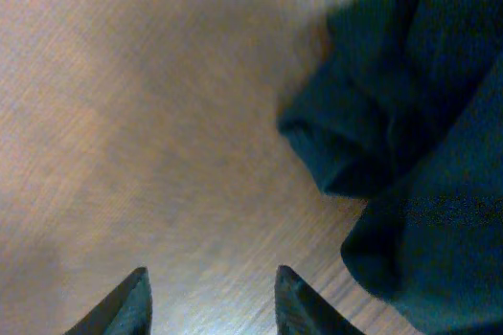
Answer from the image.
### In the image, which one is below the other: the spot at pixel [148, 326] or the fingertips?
The spot at pixel [148, 326] appears below the fingertips in the image.

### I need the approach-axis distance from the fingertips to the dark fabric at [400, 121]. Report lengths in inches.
Approx. 2.2 inches.

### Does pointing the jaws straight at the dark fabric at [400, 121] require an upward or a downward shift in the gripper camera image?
Head up to aim at the dark fabric at [400, 121].

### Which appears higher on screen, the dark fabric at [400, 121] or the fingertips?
The dark fabric at [400, 121] is higher in the frame.

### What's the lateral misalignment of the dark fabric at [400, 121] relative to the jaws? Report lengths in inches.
3.1 inches right, roughly.

